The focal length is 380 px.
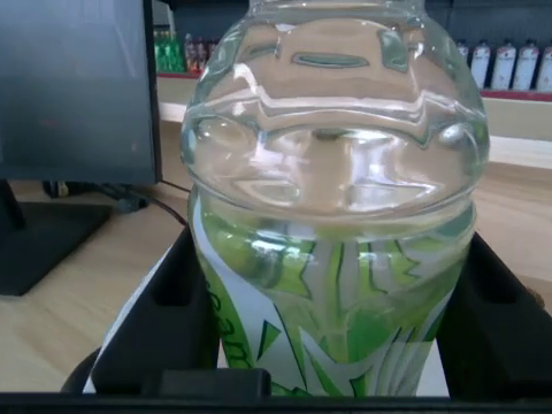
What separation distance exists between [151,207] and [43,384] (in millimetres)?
291

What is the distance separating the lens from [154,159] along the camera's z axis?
0.389 meters

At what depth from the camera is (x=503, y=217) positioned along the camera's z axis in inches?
14.77

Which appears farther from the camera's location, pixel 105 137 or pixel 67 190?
pixel 67 190

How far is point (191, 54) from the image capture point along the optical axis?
1.551 meters

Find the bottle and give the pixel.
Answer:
(330, 230)

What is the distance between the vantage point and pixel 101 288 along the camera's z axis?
41.1cm

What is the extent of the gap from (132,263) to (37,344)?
0.406 feet

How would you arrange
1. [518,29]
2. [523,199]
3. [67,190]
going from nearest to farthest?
[523,199]
[67,190]
[518,29]

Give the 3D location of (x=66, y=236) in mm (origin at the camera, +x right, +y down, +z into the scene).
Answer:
(-260, 36, 483)

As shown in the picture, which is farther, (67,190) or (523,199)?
(67,190)

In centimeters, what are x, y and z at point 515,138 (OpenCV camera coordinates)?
(16.5, -4.7, 25.0)

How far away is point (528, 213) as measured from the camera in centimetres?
36.2

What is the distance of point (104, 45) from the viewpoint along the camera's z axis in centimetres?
36.6

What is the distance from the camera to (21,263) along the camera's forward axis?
43.8 centimetres

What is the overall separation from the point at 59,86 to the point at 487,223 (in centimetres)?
45.7

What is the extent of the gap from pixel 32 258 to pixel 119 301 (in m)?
0.136

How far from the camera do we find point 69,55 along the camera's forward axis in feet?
1.231
